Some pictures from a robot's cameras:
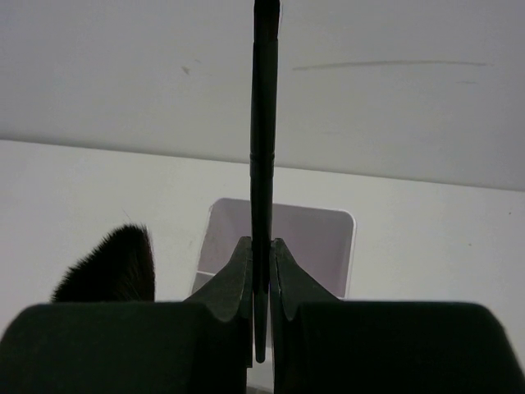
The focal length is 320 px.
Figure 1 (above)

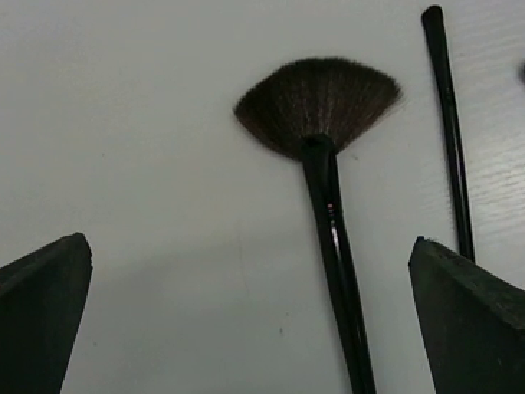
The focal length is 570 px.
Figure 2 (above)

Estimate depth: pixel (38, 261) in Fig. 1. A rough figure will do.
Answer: roughly 375 millimeters
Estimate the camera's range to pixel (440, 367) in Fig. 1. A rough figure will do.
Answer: roughly 30 millimeters
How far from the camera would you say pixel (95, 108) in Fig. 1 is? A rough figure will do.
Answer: roughly 472 millimeters
